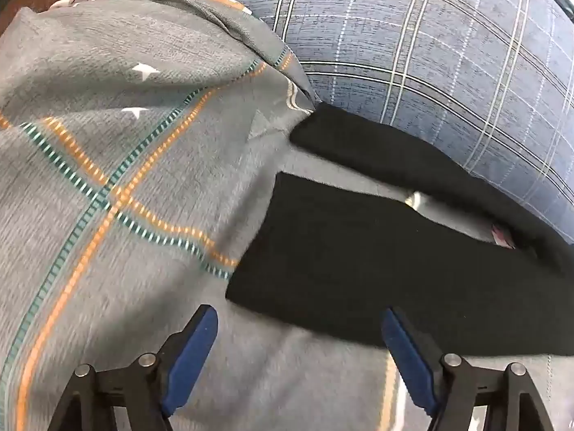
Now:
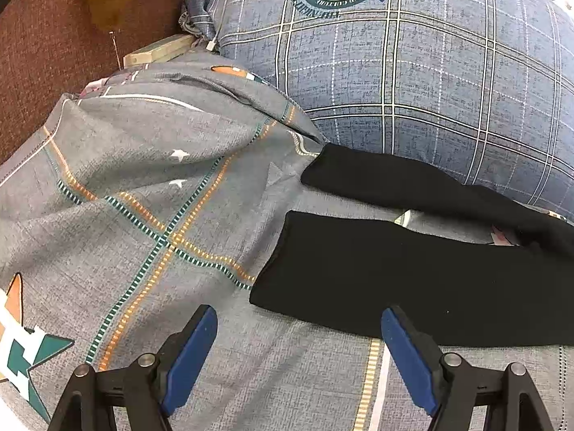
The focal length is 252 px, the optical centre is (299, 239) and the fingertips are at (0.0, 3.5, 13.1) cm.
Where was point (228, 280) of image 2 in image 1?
[198, 264]
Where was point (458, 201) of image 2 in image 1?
[466, 191]
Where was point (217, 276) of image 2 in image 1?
[181, 258]
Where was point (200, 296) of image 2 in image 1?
[153, 292]
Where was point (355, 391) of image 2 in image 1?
[368, 419]
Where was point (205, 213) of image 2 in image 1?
[167, 161]
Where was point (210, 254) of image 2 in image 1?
[170, 223]
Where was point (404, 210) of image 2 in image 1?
[411, 191]
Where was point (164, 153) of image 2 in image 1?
[124, 63]
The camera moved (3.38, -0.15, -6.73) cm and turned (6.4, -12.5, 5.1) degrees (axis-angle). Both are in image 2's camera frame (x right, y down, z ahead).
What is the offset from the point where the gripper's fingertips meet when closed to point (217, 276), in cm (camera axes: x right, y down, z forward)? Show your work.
Match in image 1: (181, 258)
Lens distortion: too large to triangulate
Estimated depth: about 20.2 cm
Right of the camera: about -6.9 cm
Down from the camera: about 3.1 cm
From the fingertips = (right, down, depth) - fingertips = (-6.9, 3.1, 20.2) - (0.0, 3.5, 13.1) = (-6.9, -0.4, 7.1) cm
Between the fingers? no
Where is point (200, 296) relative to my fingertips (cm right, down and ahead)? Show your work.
Match in image 1: (153, 292)
Lens distortion: noticeable, but triangulation still works here
Corrected for the turn = (153, 292) rotated by (-6.4, 12.5, -5.1) degrees = (222, 326)
Parallax in y = 326 - 296 = 30 px
Pixels from centre = 326 - 239 = 87 px
Depth = (focal length * move down - pixels from centre * move ahead) / parallax = (252 * (-0.15) - 87 * (-6.73)) / 30 = (-37.8 - (-585.51)) / 30 = 547.71 / 30 = 18.3 cm
Right of the camera: about -7.8 cm
Down from the camera: about 4.5 cm
From the fingertips = (right, down, depth) - fingertips = (-7.8, 4.5, 18.3) - (0.0, 3.5, 13.1) = (-7.8, 1.0, 5.2) cm
Between the fingers? no
